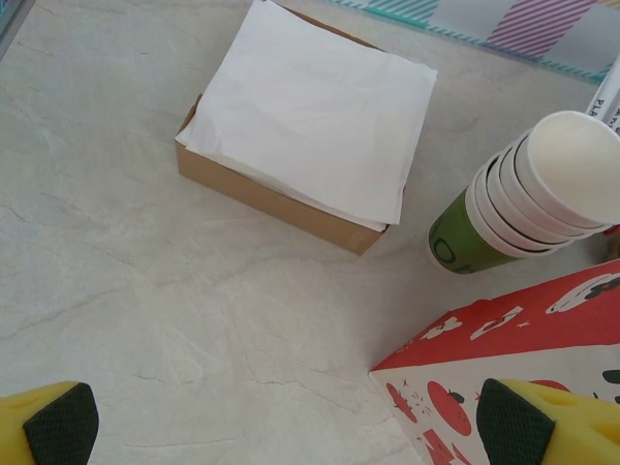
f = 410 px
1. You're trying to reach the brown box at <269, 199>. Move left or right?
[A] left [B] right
A
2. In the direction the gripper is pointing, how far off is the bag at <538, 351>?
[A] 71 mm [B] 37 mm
A
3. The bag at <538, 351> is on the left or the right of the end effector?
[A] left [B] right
B
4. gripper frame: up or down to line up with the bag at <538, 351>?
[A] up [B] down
B
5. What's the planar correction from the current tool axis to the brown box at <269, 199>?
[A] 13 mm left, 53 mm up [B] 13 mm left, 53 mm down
B
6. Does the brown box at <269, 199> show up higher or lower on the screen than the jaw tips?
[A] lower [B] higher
B
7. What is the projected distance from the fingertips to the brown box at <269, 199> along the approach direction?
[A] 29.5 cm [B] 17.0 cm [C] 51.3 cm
A
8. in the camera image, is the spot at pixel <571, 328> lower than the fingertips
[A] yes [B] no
B
